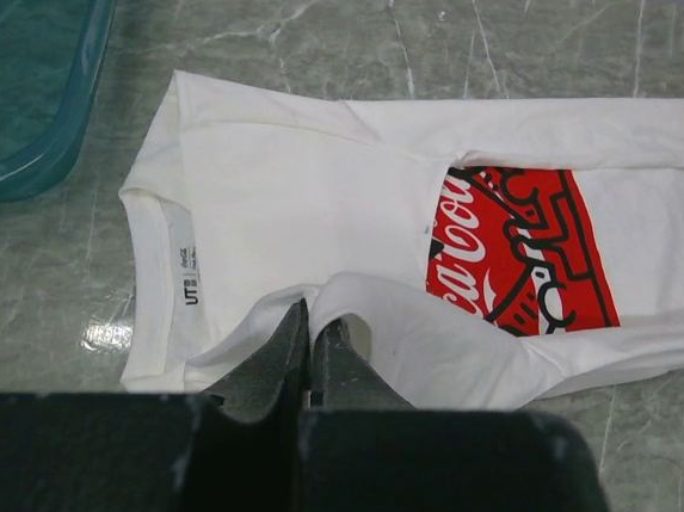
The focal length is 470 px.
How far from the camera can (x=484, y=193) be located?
0.451 m

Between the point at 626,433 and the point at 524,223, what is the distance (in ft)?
0.675

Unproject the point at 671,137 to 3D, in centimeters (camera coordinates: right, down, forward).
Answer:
(36.5, -13.1, 51.8)

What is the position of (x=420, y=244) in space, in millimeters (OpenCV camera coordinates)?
(69, -10, 414)

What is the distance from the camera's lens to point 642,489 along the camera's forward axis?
0.395 meters

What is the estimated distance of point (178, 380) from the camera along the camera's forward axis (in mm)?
341

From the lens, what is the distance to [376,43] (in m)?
0.486

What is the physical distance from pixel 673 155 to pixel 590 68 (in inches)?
5.25

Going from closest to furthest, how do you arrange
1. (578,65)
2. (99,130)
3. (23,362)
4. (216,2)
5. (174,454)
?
1. (174,454)
2. (23,362)
3. (99,130)
4. (216,2)
5. (578,65)

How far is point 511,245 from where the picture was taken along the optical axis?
0.440 meters

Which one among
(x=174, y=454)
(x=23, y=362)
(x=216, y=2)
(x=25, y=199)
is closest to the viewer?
(x=174, y=454)

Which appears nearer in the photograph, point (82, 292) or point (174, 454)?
point (174, 454)

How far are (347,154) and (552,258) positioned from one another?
216 millimetres

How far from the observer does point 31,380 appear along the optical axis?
1.086ft

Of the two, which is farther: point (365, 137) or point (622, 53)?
point (622, 53)

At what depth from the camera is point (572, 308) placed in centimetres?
43.2

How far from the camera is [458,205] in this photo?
440 millimetres

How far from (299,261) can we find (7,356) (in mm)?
226

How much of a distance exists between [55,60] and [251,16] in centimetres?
18.6

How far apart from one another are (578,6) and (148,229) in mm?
555

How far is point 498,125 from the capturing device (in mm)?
476

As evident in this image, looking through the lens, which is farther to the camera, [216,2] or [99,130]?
[216,2]

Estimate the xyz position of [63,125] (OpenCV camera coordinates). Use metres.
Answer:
(-0.186, -0.087, 0.308)
